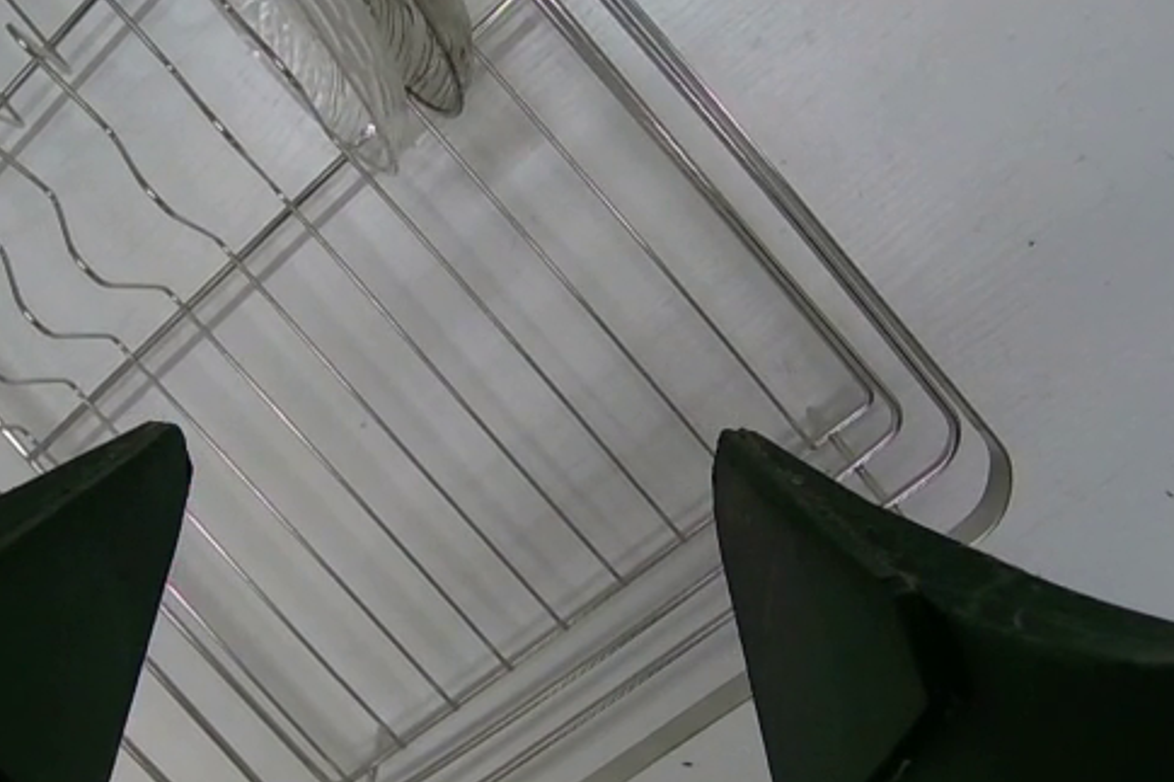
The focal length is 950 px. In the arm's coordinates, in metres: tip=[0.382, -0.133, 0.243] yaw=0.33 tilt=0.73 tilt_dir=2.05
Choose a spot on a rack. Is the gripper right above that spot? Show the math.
Rack: at (860, 337)
Spot straight below the gripper: (549, 293)
Error right in the image ≈ 0.117 m
Error up in the image ≈ -0.016 m
Image right, in the arm's axes = (cos(yaw), sin(yaw)) = (cos(0.33), sin(0.33)) = (0.946, 0.324)
Image up, in the arm's axes = (-sin(yaw), cos(yaw)) = (-0.324, 0.946)
Move = error right × image right + error up × image up = 0.117 × (0.946, 0.324) + (-0.016) × (-0.324, 0.946) = (0.116, 0.023) m
Goal = tip + move = (0.382, -0.133) + (0.116, 0.023) = (0.498, -0.110) m
Length of the move = √(0.116² + 0.023²) = 0.118 m
Lined up (within 0.02 m)? 0.118 ≥ 0.02, so no
